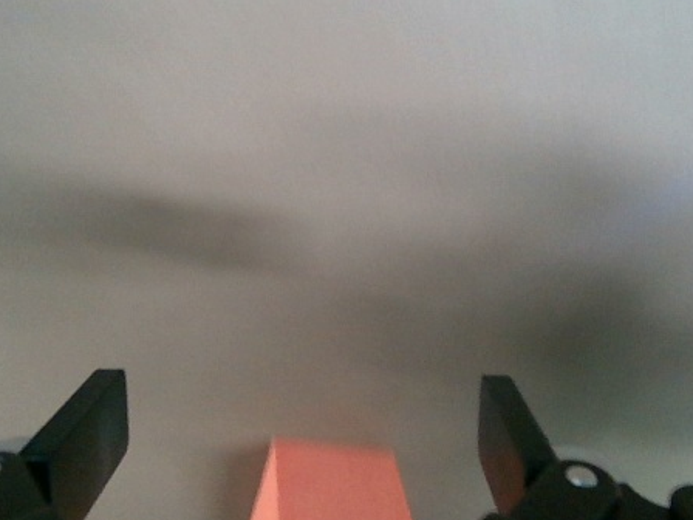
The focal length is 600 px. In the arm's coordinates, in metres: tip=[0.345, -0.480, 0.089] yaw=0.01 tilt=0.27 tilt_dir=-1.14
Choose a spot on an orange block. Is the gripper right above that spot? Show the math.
Orange block: at (322, 492)
Where the gripper would land: (291, 251)
Error right in the picture ≈ 0.007 m
Error up in the picture ≈ -0.105 m
Picture right, in the arm's axes = (cos(yaw), sin(yaw)) = (cos(0.01), sin(0.01)) = (1.000, 0.010)
Picture up, in the arm's axes = (-sin(yaw), cos(yaw)) = (-0.010, 1.000)
Move = error right * picture right + error up * picture up = 0.007 * (1.000, 0.010) + (-0.105) * (-0.010, 1.000) = (0.008, -0.105) m
Target = tip + move = (0.345, -0.480) + (0.008, -0.105) = (0.353, -0.585) m
Distance to move = sqrt(0.008^2 + (-0.105)^2) = 0.105 m
Lined up (within 0.02 m)? 0.105 >= 0.02, so no
